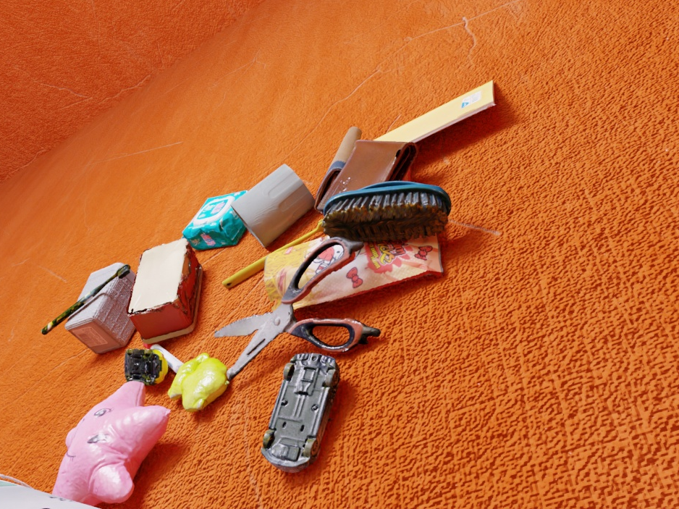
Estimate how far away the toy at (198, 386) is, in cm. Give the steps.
Edges: (220, 361), (183, 407)
Physical size ≈ 7.2 cm
Size in the image = √((220 - 183)² + (407 - 361)²) = 59 px
Focal length ≈ 660 px
Depth = focal length × physical size / size in the image = 660 × 7.2 / 59 = 80.5 cm
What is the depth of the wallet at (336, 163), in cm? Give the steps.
Edges: (358, 127), (315, 206)
Physical size ≈ 13.2 cm
Size in the image = √((358 - 315)² + (206 - 127)²) = 90 px
Depth = focal length × physical size / size in the image = 660 × 13.2 / 90 = 96.8 cm
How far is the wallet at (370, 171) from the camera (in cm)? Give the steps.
Edges: (317, 208), (415, 144)
Physical size ≈ 15.2 cm
Size in the image = √((415 - 317)² + (208 - 144)²) = 117 px
Depth = focal length × physical size / size in the image = 660 × 15.2 / 117 = 85.7 cm
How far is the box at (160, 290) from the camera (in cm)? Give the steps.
Edges: (173, 241), (158, 342)
Physical size ≈ 15.4 cm
Size in the image = √((173 - 158)² + (342 - 241)²) = 102 px
Depth = focal length × physical size / size in the image = 660 × 15.4 / 102 = 99.6 cm
